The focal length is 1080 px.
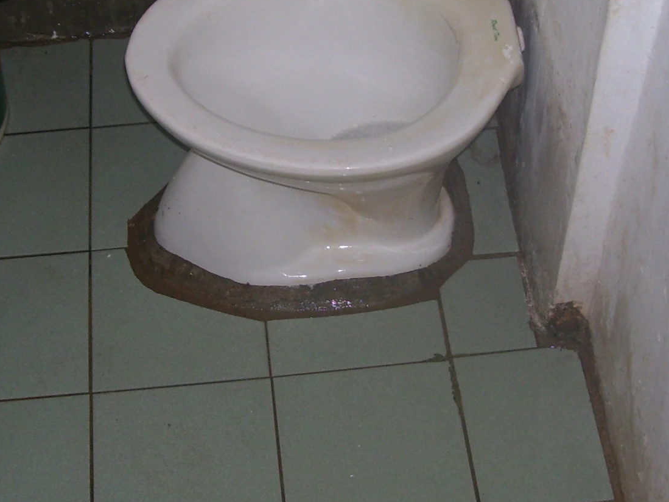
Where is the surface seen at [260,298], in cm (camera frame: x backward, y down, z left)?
(-180, 8, 12)

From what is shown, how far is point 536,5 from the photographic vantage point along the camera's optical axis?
5.33 ft

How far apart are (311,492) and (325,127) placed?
23.3 inches

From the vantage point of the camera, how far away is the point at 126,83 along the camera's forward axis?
2.12m

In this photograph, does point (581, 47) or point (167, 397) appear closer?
point (581, 47)

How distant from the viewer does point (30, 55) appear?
2165 mm

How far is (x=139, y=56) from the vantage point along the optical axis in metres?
1.54

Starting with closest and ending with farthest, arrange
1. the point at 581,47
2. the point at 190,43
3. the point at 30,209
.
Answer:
1. the point at 581,47
2. the point at 190,43
3. the point at 30,209

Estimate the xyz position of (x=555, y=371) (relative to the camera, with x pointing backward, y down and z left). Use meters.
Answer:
(-1.72, 0.19, -0.34)

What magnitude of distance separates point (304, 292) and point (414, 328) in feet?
0.63

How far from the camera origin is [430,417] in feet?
5.49

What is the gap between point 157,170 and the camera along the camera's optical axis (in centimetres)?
198

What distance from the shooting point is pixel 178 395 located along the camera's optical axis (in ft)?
5.57

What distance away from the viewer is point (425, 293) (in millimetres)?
1813

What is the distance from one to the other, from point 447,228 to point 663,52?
688mm

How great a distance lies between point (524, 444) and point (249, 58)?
2.41 feet

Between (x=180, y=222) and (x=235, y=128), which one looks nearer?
(x=235, y=128)

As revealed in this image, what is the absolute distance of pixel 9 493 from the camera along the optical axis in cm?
160

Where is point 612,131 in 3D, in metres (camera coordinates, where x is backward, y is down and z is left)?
(-1.37, -0.15, -0.35)

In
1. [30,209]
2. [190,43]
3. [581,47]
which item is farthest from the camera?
[30,209]

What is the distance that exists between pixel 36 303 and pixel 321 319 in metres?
0.48

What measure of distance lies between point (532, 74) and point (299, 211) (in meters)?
0.43
